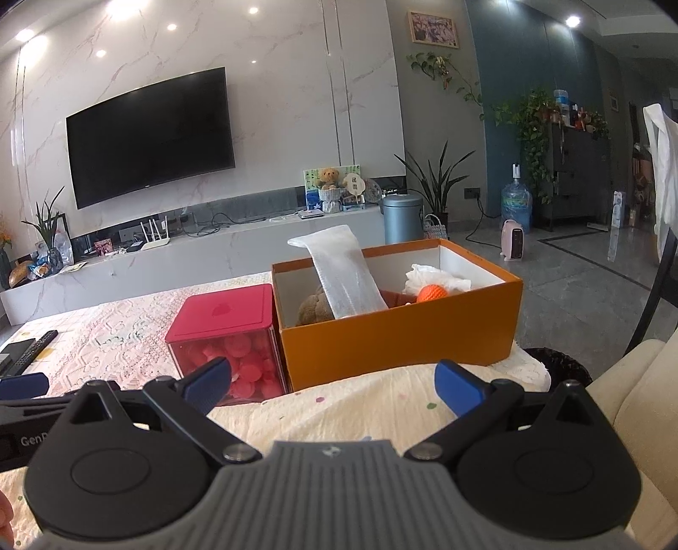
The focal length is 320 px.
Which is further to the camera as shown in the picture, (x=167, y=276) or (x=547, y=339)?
(x=167, y=276)

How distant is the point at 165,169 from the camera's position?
5.577 ft

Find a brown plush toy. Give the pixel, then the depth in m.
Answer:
(316,307), 0.365 m

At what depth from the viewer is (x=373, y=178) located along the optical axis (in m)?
2.125

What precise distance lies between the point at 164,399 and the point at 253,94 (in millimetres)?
2133

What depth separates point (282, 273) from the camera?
1.557 feet

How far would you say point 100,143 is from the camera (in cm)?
149.6

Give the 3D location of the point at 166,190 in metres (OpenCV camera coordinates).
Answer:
(-1.125, -0.637, 1.823)

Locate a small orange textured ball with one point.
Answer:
(432, 293)

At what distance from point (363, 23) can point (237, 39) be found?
878 mm

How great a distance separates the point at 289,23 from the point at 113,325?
2108mm

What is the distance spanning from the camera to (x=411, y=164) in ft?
7.002

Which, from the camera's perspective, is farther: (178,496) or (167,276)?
(167,276)

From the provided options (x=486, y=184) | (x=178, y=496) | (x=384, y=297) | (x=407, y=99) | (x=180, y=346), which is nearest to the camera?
(x=178, y=496)

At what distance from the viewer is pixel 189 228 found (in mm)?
1949

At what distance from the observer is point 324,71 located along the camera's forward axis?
5.808 ft

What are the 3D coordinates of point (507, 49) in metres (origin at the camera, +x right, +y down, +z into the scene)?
(1.504, -2.078, 1.878)

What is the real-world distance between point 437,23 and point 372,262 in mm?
2494

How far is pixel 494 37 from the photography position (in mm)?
1832
